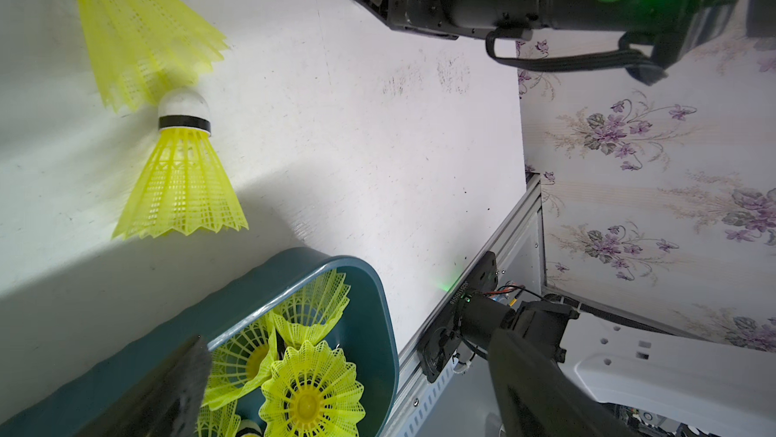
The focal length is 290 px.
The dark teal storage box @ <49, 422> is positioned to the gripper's left.
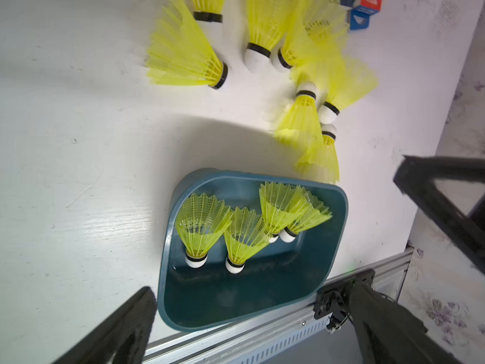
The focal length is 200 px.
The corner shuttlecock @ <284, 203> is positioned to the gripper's right.
